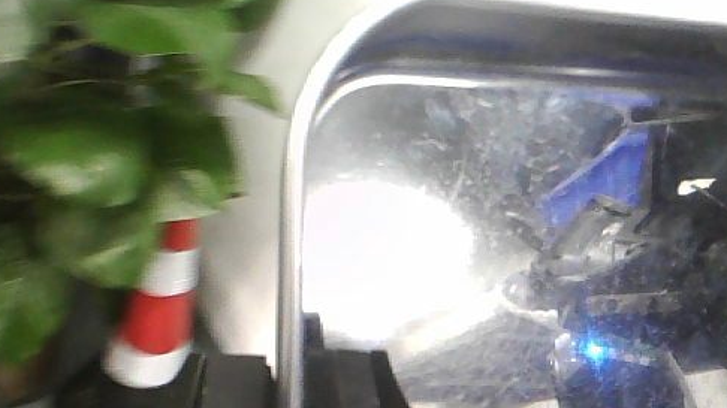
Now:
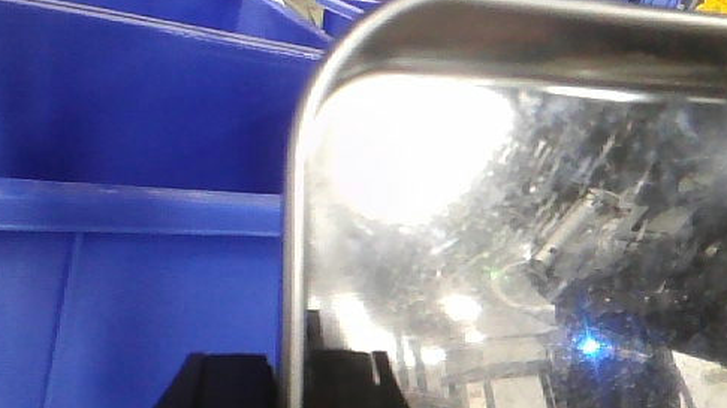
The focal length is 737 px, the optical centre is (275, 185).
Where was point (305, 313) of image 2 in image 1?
[304, 316]
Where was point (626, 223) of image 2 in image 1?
[627, 227]
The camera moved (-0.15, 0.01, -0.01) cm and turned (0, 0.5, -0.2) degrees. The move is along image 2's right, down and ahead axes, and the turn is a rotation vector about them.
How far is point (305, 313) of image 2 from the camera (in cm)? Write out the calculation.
In image 1: (304, 316)
Lens distortion: small
Corrected for the turn = (304, 316) rotated by (0, -0.5, 0.2) degrees = (297, 316)
Disparity in x = 297 − 305 = -8 px, too small to triangulate
Depth ≈ 12.1 cm
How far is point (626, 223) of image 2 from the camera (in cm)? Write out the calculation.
In image 1: (627, 227)
Lens distortion: small
Corrected for the turn = (627, 227) rotated by (0, -0.5, 0.2) degrees = (619, 228)
Disparity in x = 619 − 626 = -7 px, too small to triangulate
Depth ≈ 18.9 cm
